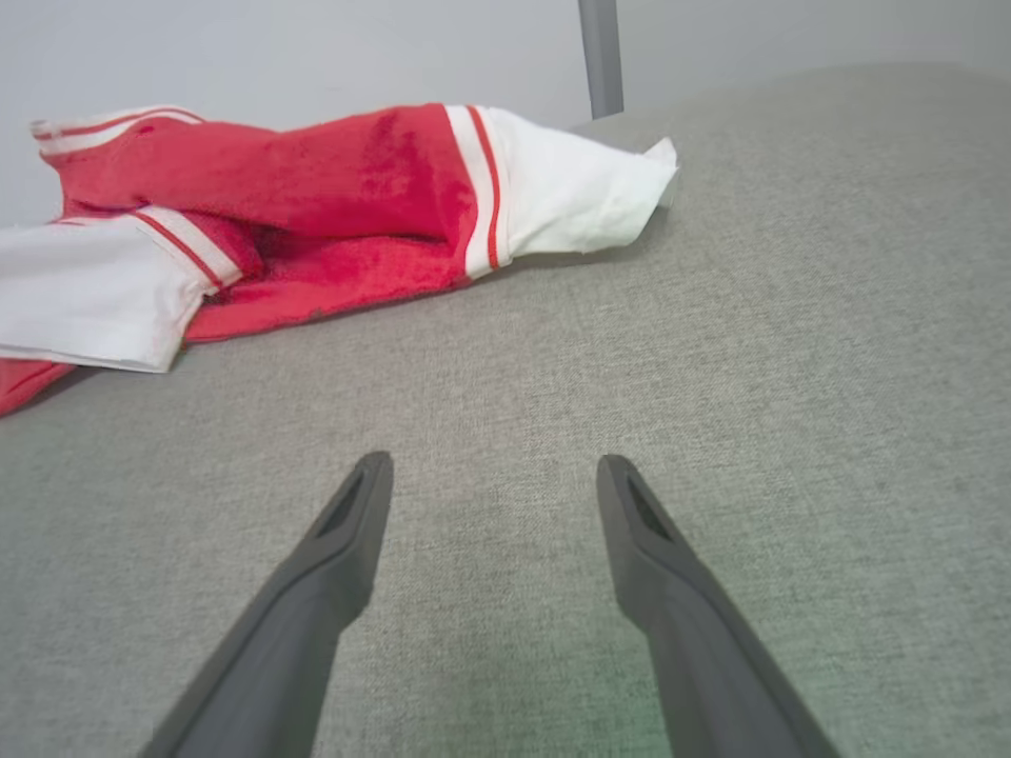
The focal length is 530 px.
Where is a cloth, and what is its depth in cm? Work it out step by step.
Pixel: (393, 201)
Edges: (353, 116), (355, 307)
Span in the image = sqrt((355 - 353)^2 + (307 - 116)^2) = 191 px
True span ≈ 8.0 cm
Depth = focal length * true span / span in the image = 530 * 8.0 / 191 = 22.2 cm
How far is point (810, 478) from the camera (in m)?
0.144
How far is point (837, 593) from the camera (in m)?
0.125
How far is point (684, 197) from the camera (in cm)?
24.5
